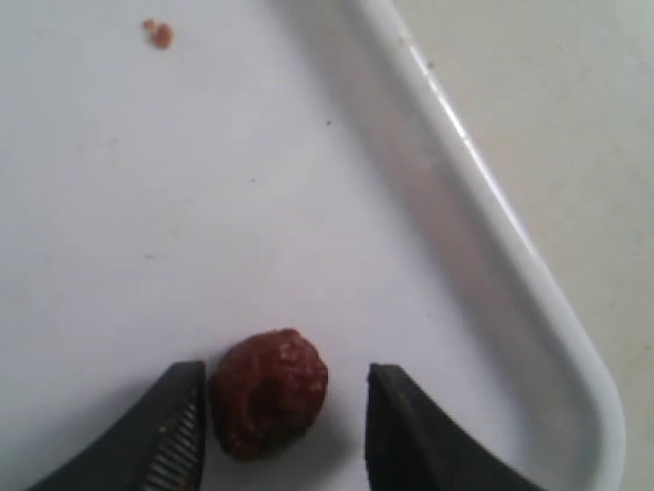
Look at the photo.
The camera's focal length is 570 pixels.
The straight-line distance between the gripper tips and the white tray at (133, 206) is 0.054 metres.
